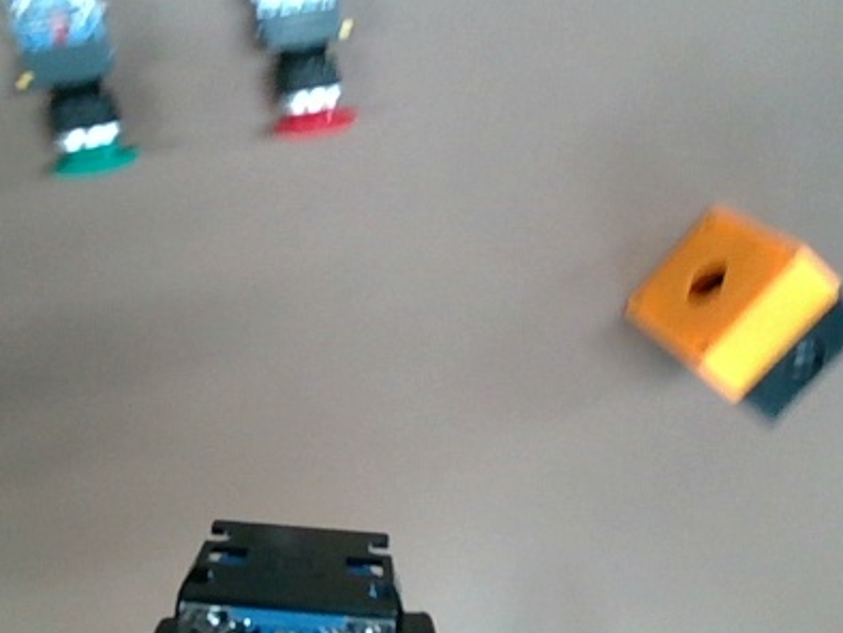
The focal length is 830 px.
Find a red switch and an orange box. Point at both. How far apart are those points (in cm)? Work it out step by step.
Red switch: pixel (294, 31), depth ~ 34.6 cm
Orange box: pixel (730, 298), depth ~ 40.5 cm
Offset in the image plane ~ 23.6 cm
Depth offset = 40.5 - 34.6 = 5.9 cm
Total distance = sqrt(offset in the image plane**2 + depth offset**2) = sqrt(23.6**2 + 5.9**2) = 24.3 cm
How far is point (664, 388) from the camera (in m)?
0.50
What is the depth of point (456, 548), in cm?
52.1
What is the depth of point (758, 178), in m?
0.45
